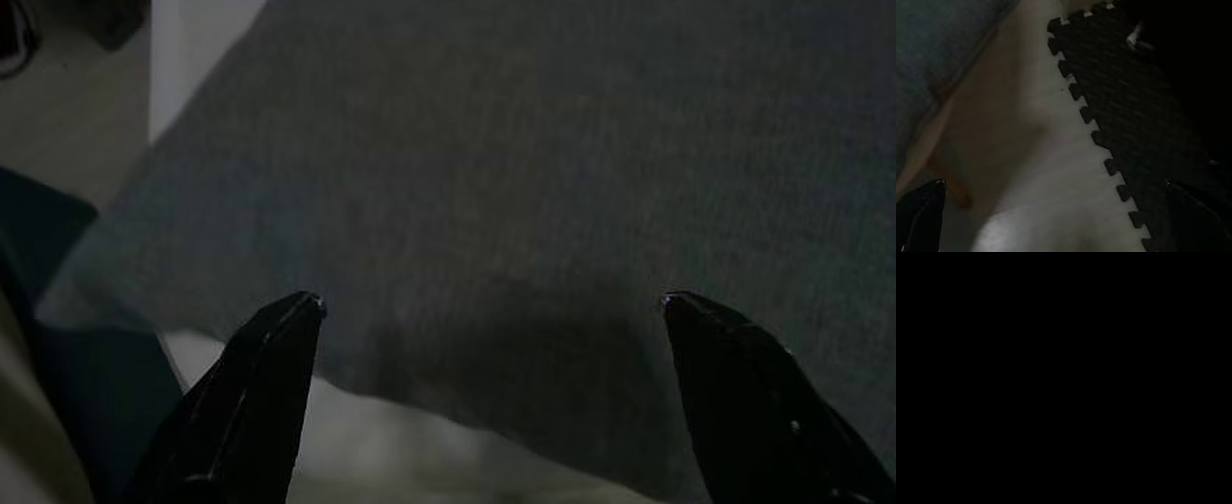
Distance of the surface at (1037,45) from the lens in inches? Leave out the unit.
31.0

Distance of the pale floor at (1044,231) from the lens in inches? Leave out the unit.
26.0

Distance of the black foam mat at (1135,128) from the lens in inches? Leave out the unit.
28.9

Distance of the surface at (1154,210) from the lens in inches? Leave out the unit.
26.8

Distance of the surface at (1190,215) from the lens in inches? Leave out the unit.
4.0

